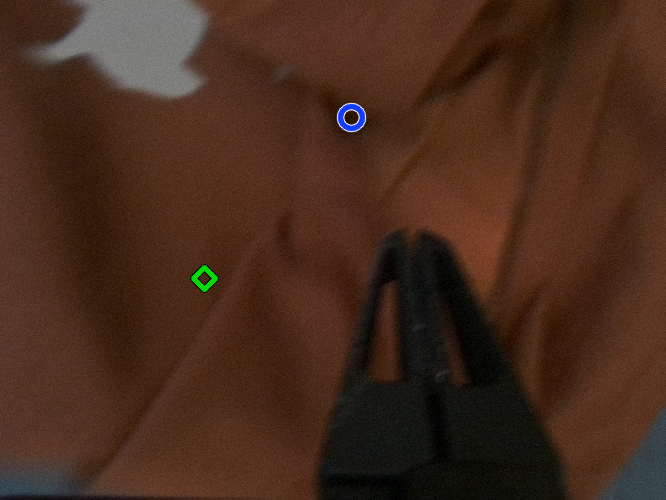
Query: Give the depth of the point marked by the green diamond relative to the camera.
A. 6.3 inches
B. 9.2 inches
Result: A
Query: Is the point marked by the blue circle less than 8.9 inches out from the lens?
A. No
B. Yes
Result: B
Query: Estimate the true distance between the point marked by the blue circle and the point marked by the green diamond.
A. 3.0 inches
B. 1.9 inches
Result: A
